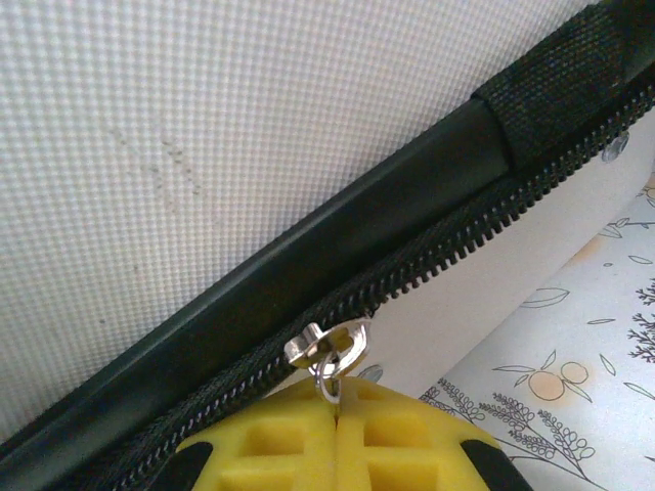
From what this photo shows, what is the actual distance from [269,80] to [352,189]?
0.062ft

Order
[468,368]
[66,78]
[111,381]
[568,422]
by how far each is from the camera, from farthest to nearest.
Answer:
[468,368] → [568,422] → [111,381] → [66,78]

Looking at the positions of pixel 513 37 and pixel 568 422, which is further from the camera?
pixel 568 422

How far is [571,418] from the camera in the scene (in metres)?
0.138

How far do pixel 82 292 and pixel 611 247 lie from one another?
0.189 meters

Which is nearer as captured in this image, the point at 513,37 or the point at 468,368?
the point at 513,37

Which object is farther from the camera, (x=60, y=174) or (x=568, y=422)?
(x=568, y=422)

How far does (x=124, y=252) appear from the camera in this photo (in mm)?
53

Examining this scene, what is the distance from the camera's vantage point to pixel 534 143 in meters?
0.060

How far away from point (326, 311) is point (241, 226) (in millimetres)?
18

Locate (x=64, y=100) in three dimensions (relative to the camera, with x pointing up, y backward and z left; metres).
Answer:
(0.015, -0.041, 0.028)

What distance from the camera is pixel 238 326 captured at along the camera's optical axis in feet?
0.202

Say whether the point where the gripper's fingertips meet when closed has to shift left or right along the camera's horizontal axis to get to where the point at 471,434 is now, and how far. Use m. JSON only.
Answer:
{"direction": "right", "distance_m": 0.022}

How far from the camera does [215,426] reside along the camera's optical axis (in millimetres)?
69

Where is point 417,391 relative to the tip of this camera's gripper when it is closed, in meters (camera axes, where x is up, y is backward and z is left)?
(-0.019, -0.057, -0.031)

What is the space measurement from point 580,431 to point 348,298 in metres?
0.124

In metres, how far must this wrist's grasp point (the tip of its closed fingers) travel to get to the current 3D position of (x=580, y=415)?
0.100

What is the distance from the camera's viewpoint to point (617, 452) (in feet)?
0.421

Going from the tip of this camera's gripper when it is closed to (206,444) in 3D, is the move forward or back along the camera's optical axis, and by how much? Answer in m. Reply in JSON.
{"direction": "back", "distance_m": 0.030}

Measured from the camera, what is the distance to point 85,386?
0.205 ft

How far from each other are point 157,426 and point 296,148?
0.050 meters

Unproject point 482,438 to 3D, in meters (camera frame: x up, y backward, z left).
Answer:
(-0.031, -0.065, -0.025)

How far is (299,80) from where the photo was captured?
0.050 meters

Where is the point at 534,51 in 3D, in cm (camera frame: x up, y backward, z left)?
(2.9, -6.0, -3.1)

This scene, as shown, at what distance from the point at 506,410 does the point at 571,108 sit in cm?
12.3

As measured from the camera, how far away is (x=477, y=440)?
6.4cm

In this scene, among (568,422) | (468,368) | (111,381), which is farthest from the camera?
(468,368)
